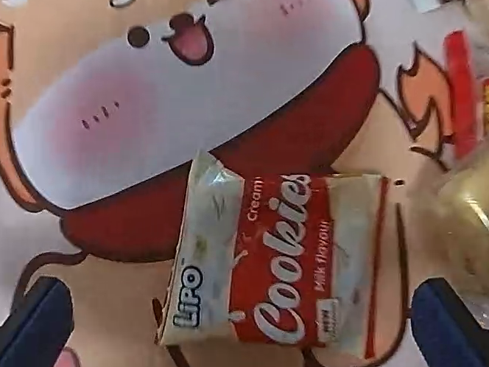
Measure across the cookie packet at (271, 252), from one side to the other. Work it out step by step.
True span ≈ 5.5 cm
Edges: (266, 343), (277, 174)
Apparent span = √((277 − 266)² + (343 − 174)²) = 169 px
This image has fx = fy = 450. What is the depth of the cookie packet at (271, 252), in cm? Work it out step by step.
Depth = focal length × true span / apparent span = 450 × 5.5 / 169 = 14.6 cm
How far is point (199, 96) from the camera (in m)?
0.171
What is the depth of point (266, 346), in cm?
15.3
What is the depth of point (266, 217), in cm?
14.6
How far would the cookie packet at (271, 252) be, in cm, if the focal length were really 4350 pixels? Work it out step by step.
Depth = focal length × true span / apparent span = 4350 × 5.5 / 169 = 141.6 cm
